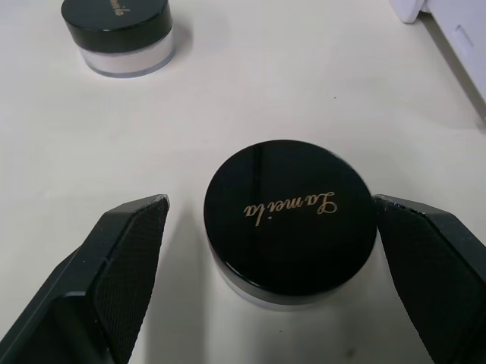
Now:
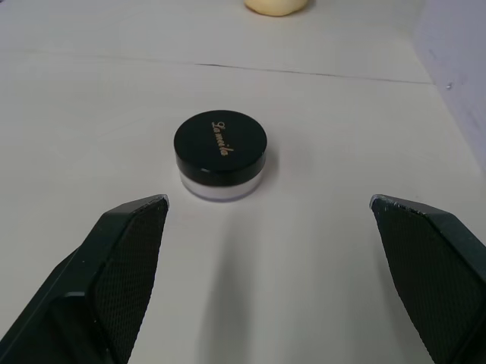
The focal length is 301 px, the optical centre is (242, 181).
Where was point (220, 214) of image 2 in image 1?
[132, 87]
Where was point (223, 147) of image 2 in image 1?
[118, 9]
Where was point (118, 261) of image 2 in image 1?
on the gripper
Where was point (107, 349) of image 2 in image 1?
on the gripper
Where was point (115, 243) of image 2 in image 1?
on the gripper
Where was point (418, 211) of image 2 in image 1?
on the gripper
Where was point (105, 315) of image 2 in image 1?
on the gripper
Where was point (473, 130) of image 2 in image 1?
out of view
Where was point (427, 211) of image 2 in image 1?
on the gripper
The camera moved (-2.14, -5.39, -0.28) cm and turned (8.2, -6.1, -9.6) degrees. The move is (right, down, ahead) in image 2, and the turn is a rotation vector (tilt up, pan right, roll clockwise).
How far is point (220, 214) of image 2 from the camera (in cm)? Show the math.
Same point in image 1: (132, 87)
Lens distortion: small
Corrected for the turn = (132, 87) rotated by (-8.2, 6.1, 9.6) degrees = (183, 121)
Parallax in y = 121 - 214 = -93 px
Pixels from centre = 121 - 181 = -60 px
Depth = (focal length * move down - pixels from centre * move ahead) / parallax = (301 * (-5.39) - (-60) * (-0.28)) / (-93) = (-1622.39 - 16.8) / (-93) = -1639.19 / (-93) = 17.6 cm
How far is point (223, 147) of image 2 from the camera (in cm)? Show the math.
Same point in image 1: (118, 9)
Lens distortion: small
Corrected for the turn = (118, 9) rotated by (-8.2, 6.1, 9.6) degrees = (185, 53)
Parallax in y = 53 - 147 = -94 px
Pixels from centre = 53 - 181 = -128 px
Depth = (focal length * move down - pixels from centre * move ahead) / parallax = (301 * (-5.39) - (-128) * (-0.28)) / (-94) = (-1622.39 - 35.84) / (-94) = -1658.23 / (-94) = 17.6 cm
